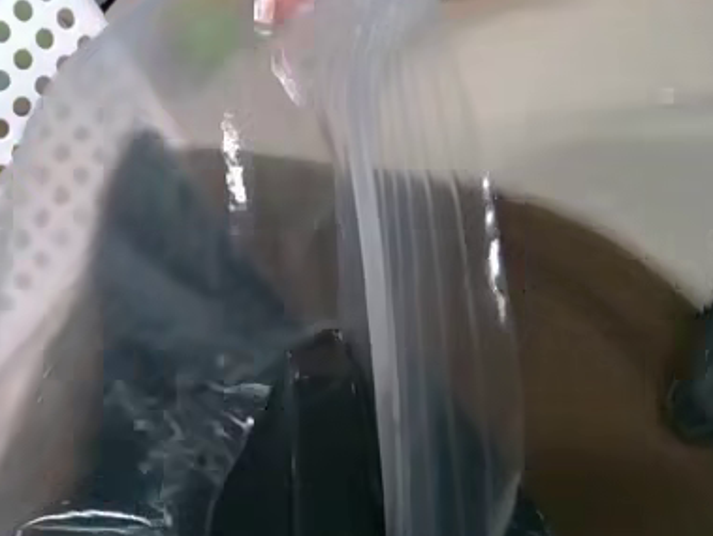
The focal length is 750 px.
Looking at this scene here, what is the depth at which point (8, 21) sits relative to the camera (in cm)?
34.2

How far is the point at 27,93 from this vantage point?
0.35 metres

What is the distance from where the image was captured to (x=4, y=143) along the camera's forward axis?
34.9 cm

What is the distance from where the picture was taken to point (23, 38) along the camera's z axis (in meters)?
0.35
